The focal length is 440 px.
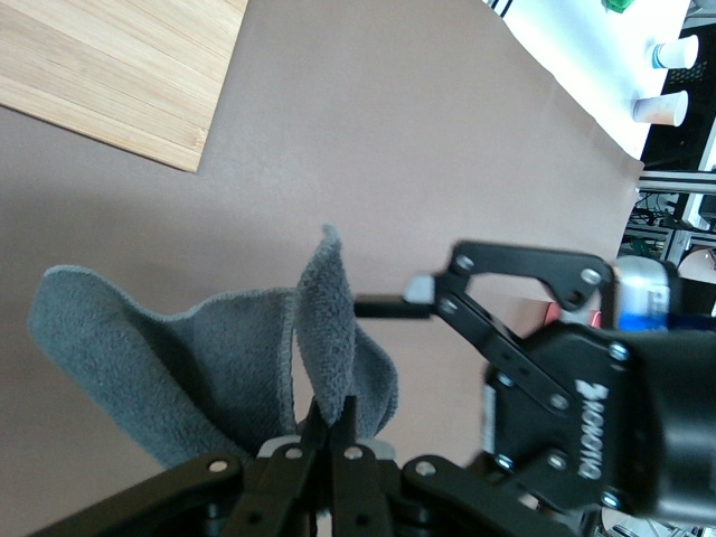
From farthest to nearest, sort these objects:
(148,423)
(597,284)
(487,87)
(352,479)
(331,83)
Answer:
(487,87) → (331,83) → (597,284) → (148,423) → (352,479)

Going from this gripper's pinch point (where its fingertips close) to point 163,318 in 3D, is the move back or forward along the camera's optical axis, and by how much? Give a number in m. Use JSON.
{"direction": "forward", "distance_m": 0.020}

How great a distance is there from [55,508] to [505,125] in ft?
2.483

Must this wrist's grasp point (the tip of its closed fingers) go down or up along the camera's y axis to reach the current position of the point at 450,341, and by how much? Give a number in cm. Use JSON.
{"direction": "down", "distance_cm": 5.4}

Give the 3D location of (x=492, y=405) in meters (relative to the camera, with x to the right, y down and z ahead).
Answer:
(0.064, 0.064, 0.210)

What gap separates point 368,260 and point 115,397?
0.437 m

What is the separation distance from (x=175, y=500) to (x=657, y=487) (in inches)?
7.01

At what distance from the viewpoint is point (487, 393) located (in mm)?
212

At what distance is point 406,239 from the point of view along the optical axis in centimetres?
61.7

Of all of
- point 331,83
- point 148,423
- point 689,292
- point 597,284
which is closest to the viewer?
point 148,423

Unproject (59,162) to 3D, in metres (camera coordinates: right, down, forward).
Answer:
(-0.241, -0.088, 0.344)

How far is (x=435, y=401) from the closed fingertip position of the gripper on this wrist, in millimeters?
623

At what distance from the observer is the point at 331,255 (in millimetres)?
150

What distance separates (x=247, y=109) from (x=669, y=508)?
435 millimetres

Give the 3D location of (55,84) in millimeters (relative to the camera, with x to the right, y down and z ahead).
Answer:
(-233, -144, 327)

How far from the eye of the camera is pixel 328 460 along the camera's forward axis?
12.8cm

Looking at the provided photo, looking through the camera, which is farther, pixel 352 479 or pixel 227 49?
pixel 227 49

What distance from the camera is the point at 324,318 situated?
14.1 cm

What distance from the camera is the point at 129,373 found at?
159 mm

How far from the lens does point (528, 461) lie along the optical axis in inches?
8.03

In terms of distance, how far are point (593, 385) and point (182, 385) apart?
17.4 centimetres

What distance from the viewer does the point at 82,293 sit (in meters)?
0.178

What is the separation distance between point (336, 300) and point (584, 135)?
92.5 centimetres

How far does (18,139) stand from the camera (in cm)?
32.5

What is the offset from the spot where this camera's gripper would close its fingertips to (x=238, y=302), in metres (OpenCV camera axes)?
(-0.039, -0.050, 0.011)

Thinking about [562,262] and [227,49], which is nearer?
[562,262]

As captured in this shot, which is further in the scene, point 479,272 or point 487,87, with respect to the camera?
point 487,87
